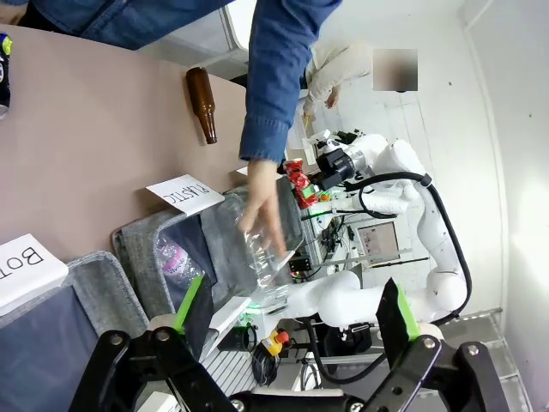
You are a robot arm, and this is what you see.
Prompt: How far back from the lens is point (111, 98) in mm? Tell me briefly.
Response: Estimated at 490 millimetres.

Prompt: Farther one, point (485, 216) or point (516, 112)? Tell me briefly.
Response: The more distant is point (485, 216).

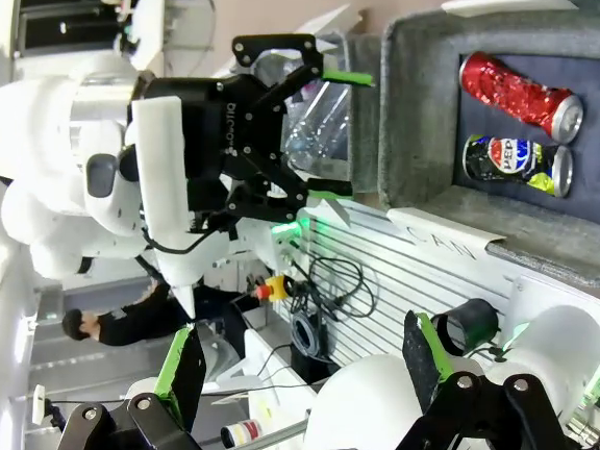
Prompt: How far back from the lens is point (79, 396) in mm? Tell me briefly.
Response: Estimated at 2822 millimetres.

Prompt: Farther one, point (327, 98) or point (409, 184)? Tell me briefly.
Response: The more distant is point (327, 98).

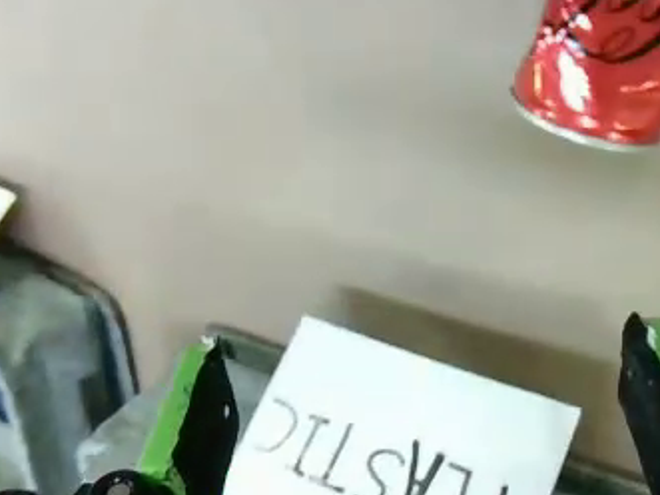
Prompt: How far back from the lens is point (381, 136) in mm? Tell me briefly.
Response: Estimated at 265 millimetres.

Prompt: Farther one, point (541, 342) or point (20, 434)? Tell me briefly.
Response: The more distant is point (20, 434).

